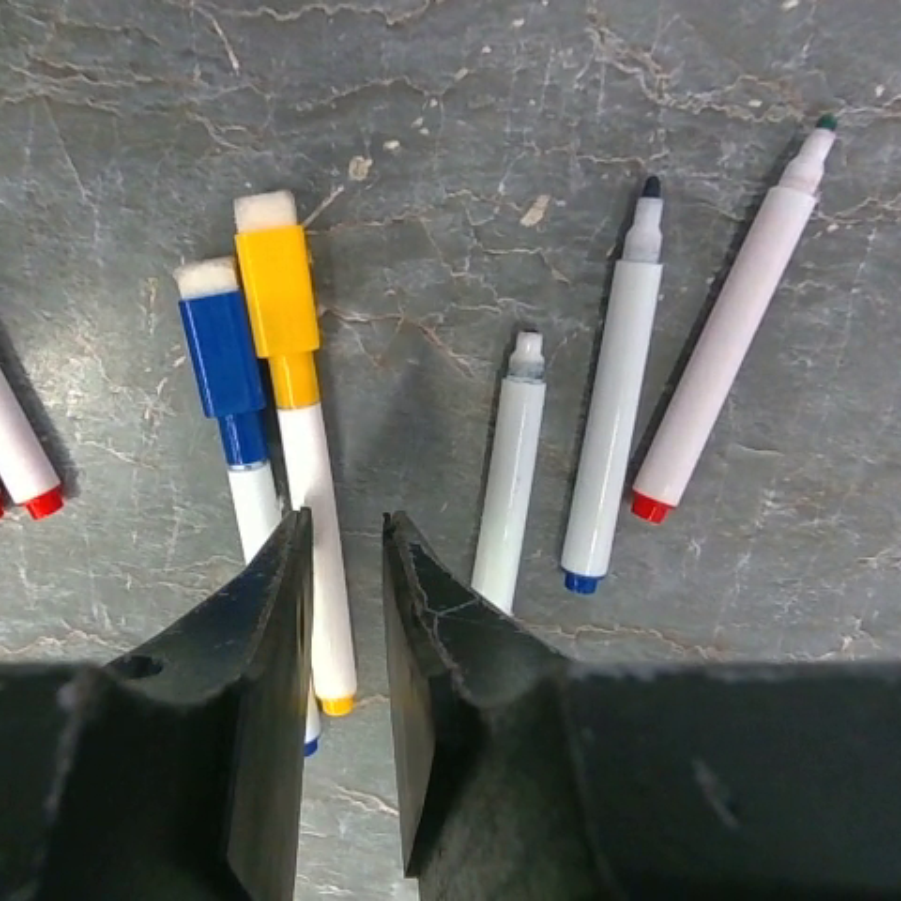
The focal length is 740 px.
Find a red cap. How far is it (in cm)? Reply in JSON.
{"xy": [646, 507], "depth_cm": 15.7}
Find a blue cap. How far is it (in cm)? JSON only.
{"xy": [216, 327], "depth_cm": 14.1}
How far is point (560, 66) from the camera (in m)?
0.141
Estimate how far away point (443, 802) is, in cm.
6.1
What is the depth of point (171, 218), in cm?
14.7
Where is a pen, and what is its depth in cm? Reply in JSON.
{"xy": [783, 214], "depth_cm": 14.2}
